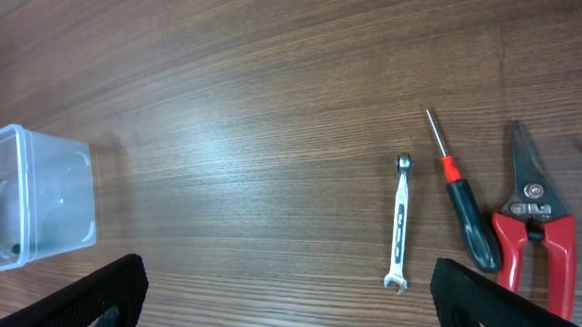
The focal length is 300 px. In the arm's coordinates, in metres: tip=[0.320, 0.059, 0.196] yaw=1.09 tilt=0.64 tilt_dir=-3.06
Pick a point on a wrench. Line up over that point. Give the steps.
Wrench: pixel (398, 223)
Where the gripper would land: (368, 218)
Gap right in the picture: about 0.028 m
Gap up in the picture: about -0.002 m
Picture right, in the arm's axes = (cos(yaw), sin(yaw)) = (cos(1.09), sin(1.09)) = (0.462, 0.887)
Picture up, in the arm's axes = (-sin(yaw), cos(yaw)) = (-0.887, 0.462)
Move = gap right * picture right + gap up * picture up = 0.028 * (0.462, 0.887) + (-0.002) * (-0.887, 0.462) = (0.015, 0.024) m
New position = tip + move = (0.320, 0.059) + (0.015, 0.024) = (0.335, 0.083) m
Length of the move = sqrt(0.015^2 + 0.024^2) = 0.028 m
Already lined up (within 0.02 m)? 0.028 >= 0.02, so no
